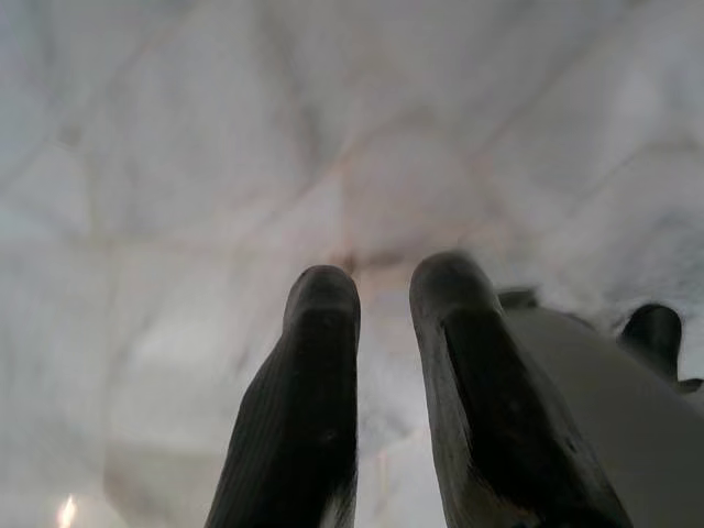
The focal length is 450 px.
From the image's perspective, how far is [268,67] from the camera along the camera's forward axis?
2.069ft

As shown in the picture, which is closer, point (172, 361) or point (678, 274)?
point (678, 274)

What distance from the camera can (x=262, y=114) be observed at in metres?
0.637

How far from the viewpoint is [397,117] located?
616 millimetres

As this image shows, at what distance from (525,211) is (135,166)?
56.5 centimetres

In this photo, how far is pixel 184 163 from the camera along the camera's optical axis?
0.656m

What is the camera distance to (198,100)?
2.123ft

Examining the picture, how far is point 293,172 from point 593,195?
41.0 cm

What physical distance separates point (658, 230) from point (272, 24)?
1.950 ft

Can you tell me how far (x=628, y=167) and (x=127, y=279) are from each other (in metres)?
0.731

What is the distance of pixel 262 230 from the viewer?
0.650m

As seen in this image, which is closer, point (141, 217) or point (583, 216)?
point (583, 216)

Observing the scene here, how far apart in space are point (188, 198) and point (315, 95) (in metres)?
0.236

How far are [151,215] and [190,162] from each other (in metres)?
0.100

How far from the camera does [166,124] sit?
2.153 ft

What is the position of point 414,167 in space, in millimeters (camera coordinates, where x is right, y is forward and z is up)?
(81, 619, 131)

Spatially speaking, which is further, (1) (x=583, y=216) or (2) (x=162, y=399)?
(2) (x=162, y=399)

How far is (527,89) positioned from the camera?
0.596m

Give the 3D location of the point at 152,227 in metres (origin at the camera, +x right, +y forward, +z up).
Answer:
(-0.302, 0.671, 0.054)

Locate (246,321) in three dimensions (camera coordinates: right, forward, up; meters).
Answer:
(-0.159, 0.664, -0.086)

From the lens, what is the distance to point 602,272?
607 mm
